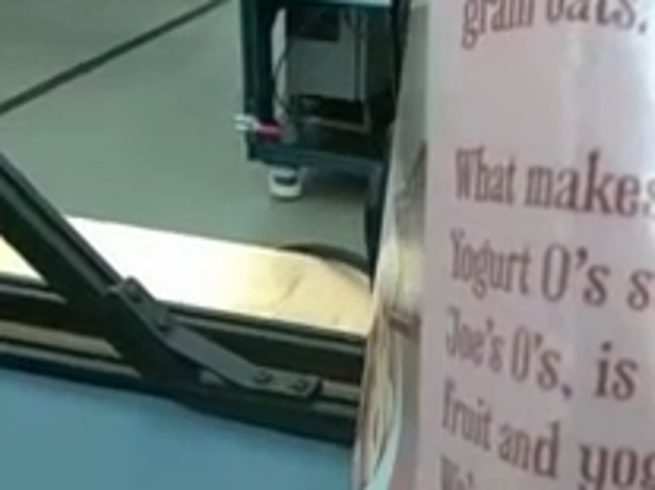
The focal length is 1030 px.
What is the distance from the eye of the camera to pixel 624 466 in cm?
6.1

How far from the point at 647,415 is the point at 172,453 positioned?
1.432 ft

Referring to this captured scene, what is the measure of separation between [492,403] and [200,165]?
9.610ft

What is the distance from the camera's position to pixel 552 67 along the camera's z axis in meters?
0.063

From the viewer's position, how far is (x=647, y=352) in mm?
60

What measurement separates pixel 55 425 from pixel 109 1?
13.826 ft

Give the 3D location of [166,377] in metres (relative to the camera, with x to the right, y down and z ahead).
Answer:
(-0.077, 0.066, 0.503)

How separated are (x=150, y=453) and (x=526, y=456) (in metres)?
0.433

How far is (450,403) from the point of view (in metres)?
0.071

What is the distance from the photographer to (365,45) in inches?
103.11

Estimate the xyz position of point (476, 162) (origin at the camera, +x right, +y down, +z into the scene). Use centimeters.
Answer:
(1.0, -0.5, 6.8)

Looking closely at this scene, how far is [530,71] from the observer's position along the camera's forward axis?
64 mm

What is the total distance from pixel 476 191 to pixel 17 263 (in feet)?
1.984

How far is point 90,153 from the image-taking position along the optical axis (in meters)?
3.056

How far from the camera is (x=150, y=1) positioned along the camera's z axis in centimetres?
451.2

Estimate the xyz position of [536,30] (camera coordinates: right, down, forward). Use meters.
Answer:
(0.013, -0.013, 0.064)

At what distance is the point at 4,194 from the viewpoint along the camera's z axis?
0.494 meters
